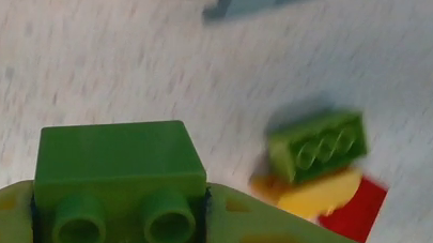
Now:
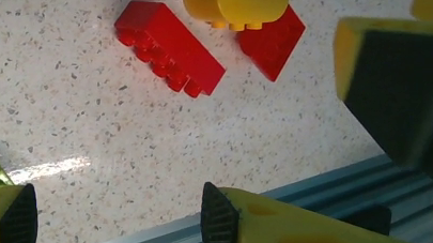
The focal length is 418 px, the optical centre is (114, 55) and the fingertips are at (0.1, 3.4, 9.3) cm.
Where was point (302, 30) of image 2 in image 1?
[384, 195]
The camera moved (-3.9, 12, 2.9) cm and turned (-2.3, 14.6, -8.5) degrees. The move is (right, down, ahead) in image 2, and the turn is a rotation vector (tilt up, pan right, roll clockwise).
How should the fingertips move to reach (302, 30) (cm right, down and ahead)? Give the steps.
In image 1: (384, 195)
Lens distortion: small
Without the rotation = (384, 195) rotated by (2.3, -14.6, 8.5) degrees = (231, 189)
Shift in y = 189 - 30 = 159 px
Pixels from centre = 189 - 55 = 134 px
Depth = (focal length * move down - pixels from centre * move ahead) / shift = (418 * 12 - 134 * 2.9) / 159 = (5016 - 388.6) / 159 = 4627.4 / 159 = 29.1 cm
Right of the camera = (x - centre x) * depth / focal length = (302 - 114) * 29.1 / 418 = 13.1 cm
Down from the camera = (y - centre y) * depth / focal length = (30 - 55) * 29.1 / 418 = -1.7 cm
From the fingertips = (right, down, depth) - fingertips = (13.1, -1.7, 29.1) - (0.1, 3.4, 9.3) = (13.0, -5.1, 19.8) cm
Between the fingers? no
